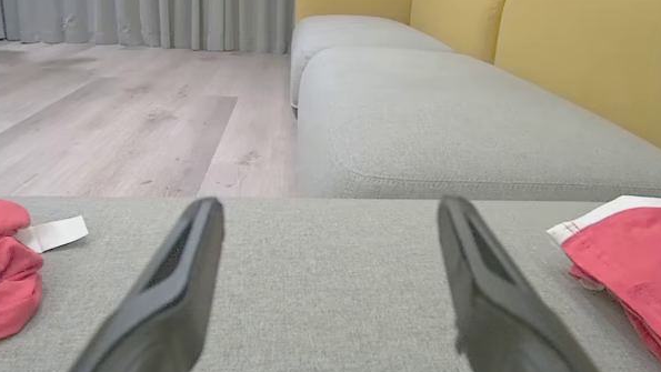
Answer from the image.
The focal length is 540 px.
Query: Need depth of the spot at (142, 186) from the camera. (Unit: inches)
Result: approximately 58.0 inches
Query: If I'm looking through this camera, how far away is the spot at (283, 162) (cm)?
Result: approximately 171.6 centimeters
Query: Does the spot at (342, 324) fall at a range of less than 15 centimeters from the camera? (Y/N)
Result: N
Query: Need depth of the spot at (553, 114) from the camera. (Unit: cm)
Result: approximately 94.2 centimeters
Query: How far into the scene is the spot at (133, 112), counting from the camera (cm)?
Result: approximately 212.2 centimeters
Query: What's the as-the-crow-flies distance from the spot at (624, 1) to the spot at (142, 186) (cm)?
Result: approximately 122.1 centimeters
